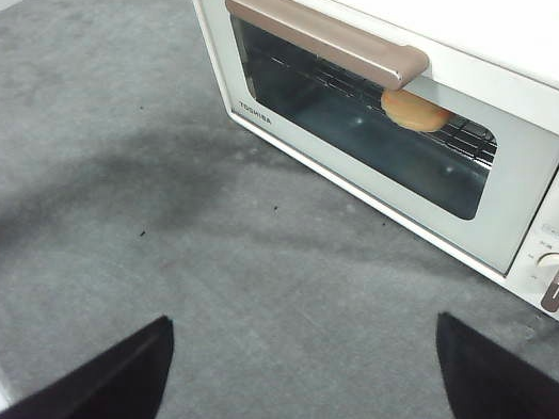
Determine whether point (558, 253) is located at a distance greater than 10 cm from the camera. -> yes
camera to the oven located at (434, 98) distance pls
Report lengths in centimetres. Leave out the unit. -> 27.2
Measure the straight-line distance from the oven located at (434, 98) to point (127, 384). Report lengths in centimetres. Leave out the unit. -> 23.4
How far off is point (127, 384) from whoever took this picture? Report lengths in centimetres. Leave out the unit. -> 9.7
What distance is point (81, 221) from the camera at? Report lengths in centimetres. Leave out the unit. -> 46.5
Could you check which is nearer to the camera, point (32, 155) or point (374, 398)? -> point (374, 398)
